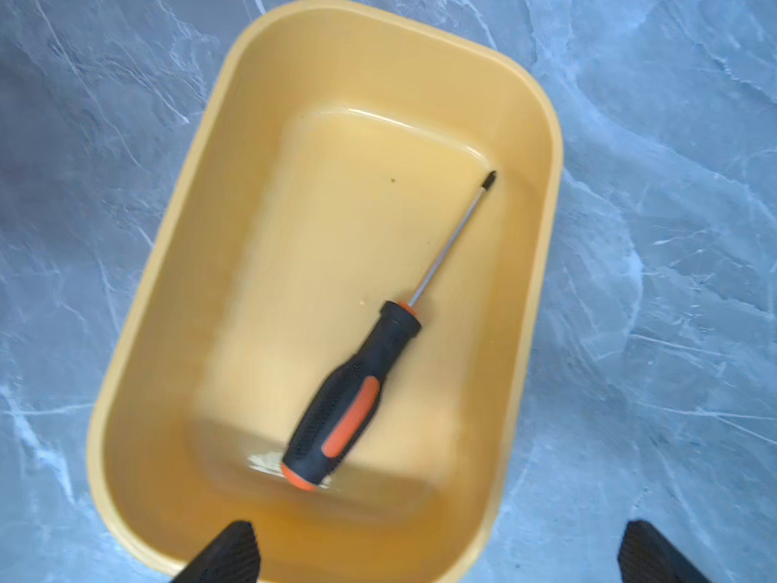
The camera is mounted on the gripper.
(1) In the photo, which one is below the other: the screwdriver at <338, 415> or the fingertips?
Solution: The fingertips
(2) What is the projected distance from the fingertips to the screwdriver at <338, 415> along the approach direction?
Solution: 99 mm
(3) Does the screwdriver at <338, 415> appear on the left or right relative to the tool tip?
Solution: Left
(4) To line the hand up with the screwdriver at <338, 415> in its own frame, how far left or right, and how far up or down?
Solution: Left by 52 mm; down by 49 mm
